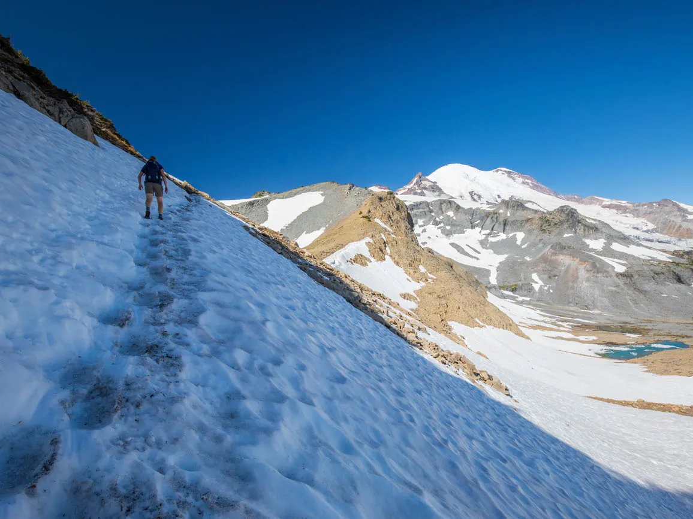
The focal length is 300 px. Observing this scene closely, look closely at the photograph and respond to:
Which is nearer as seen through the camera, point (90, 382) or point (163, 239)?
point (90, 382)

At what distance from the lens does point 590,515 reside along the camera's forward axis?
18.0 feet

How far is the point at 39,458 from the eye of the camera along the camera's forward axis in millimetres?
1853

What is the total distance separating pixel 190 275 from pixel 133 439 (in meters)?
3.36

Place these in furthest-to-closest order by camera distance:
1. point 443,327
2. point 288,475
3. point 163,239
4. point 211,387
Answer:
point 443,327 > point 163,239 > point 211,387 > point 288,475

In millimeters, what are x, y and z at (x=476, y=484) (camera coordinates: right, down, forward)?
(1777, 3076, 4084)

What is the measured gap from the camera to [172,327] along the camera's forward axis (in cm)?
373

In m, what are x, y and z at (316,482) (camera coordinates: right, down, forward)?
(-0.24, 1.83, 2.48)

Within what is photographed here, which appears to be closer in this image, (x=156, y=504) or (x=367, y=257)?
(x=156, y=504)

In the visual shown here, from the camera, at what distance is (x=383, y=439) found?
12.2ft

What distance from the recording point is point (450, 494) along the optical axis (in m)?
3.46

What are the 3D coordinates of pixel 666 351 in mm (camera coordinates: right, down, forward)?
(43589, 12529, 40194)

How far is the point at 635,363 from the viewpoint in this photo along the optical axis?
113 ft

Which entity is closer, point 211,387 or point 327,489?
point 327,489

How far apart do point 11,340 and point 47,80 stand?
1976cm

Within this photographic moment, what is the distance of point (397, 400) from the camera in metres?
5.20

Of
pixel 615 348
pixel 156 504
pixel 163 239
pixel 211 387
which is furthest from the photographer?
pixel 615 348

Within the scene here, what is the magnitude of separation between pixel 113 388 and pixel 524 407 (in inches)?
559

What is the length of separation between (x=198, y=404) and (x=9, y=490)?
1213 mm

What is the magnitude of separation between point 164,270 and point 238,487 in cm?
404

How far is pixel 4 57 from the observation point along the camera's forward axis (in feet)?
44.9

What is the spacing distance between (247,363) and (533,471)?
6.20 meters

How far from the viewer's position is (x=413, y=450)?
3.92 m
